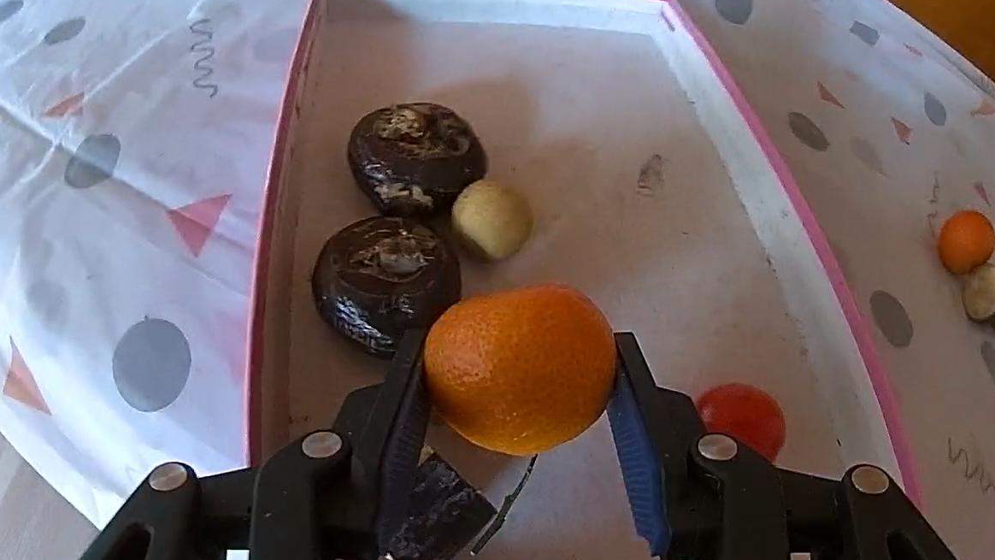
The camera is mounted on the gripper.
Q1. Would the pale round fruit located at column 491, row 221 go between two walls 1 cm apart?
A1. No

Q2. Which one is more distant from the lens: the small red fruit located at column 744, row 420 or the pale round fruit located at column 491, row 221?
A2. The pale round fruit

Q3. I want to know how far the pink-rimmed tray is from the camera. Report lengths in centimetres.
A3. 18.4 cm

